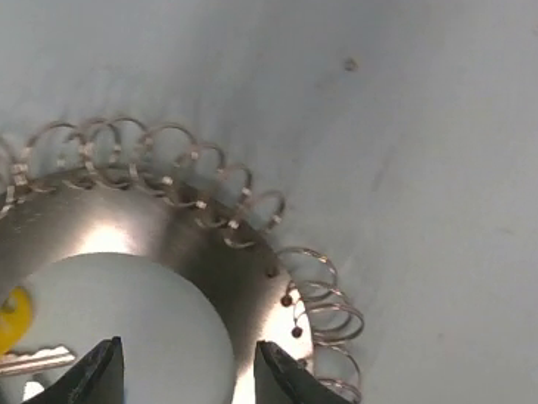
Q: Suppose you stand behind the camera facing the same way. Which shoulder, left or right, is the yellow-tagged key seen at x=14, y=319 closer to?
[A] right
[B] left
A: [B] left
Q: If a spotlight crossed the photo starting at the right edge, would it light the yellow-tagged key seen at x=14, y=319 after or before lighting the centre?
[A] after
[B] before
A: [A] after
